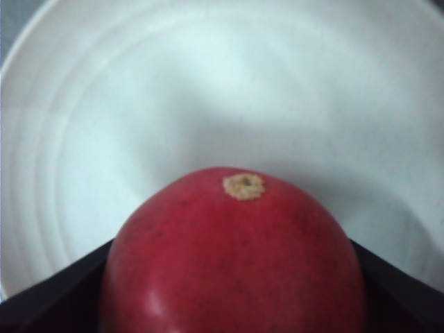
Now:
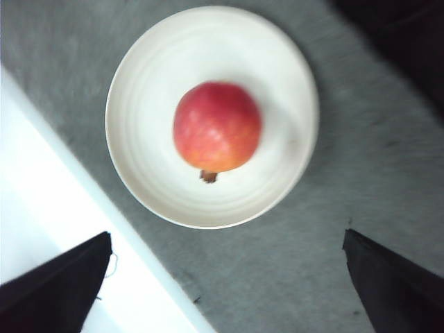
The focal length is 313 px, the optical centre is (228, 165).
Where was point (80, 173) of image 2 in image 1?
out of view
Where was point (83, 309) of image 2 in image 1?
on the gripper
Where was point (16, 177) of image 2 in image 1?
out of view
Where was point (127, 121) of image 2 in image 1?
[34, 212]
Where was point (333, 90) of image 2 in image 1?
out of view
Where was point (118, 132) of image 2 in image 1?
[16, 238]
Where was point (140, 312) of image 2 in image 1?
out of view
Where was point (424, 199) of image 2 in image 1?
out of view
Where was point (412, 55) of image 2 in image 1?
out of view
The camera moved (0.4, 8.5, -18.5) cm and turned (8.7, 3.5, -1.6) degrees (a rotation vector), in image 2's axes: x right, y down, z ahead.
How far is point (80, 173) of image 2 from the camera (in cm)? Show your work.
In image 1: out of view, so can't triangulate
Estimated depth ≈ 34.8 cm
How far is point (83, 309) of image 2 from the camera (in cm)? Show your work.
In image 1: it moves with the camera, so can't triangulate
Estimated depth ≈ 9.8 cm
